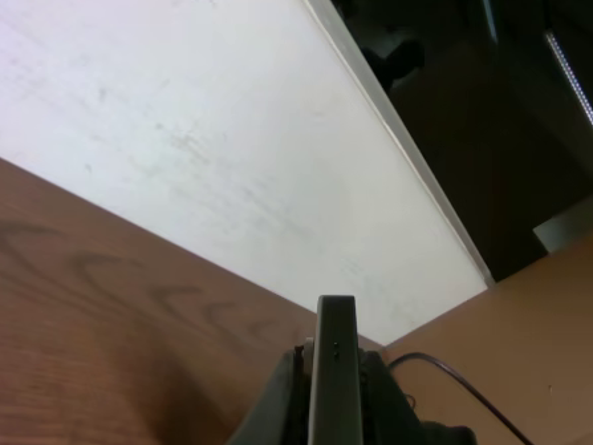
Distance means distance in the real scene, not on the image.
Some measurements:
* **Euclidean distance the spot at pixel (402, 16) to the spot at pixel (307, 33):** 22.0 centimetres
* **the spot at pixel (200, 323) range from camera:** 63.1 centimetres
* **the spot at pixel (571, 138) distance from lens:** 94.6 centimetres
* **estimated 3D distance, the spot at pixel (52, 209) to the spot at pixel (543, 194):** 106.1 centimetres
* **the spot at pixel (543, 194) z distance from camera:** 105.4 centimetres
* **camera depth of the spot at pixel (402, 16):** 61.5 centimetres
* **Euclidean distance the spot at pixel (200, 323) to the spot at pixel (571, 138):** 90.7 centimetres
* **nearest to cam (the spot at pixel (377, 384)|the spot at pixel (307, 33)):** the spot at pixel (377, 384)
